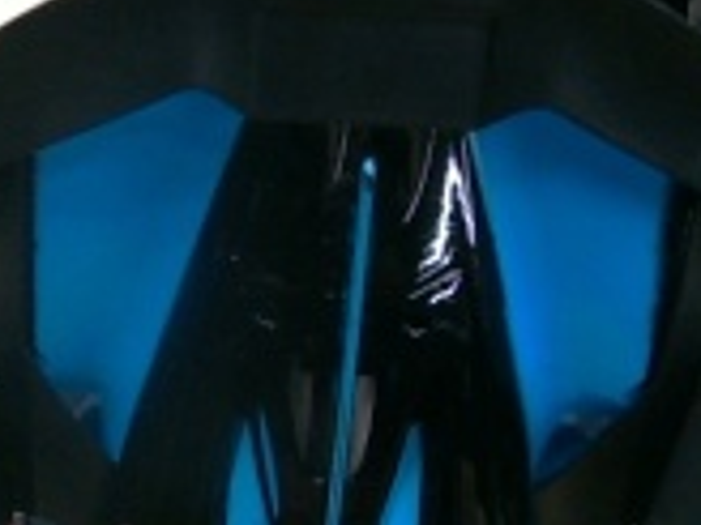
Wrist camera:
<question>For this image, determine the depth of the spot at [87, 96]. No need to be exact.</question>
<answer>7 cm</answer>
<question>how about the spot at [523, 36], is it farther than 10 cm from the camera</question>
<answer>no</answer>
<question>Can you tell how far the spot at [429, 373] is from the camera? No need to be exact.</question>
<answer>8 cm</answer>
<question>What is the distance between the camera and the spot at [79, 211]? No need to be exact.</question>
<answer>7 cm</answer>
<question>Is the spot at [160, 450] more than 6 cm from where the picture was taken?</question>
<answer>yes</answer>
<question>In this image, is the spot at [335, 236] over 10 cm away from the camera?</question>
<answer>no</answer>
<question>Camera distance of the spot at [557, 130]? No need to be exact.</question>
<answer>7 cm</answer>
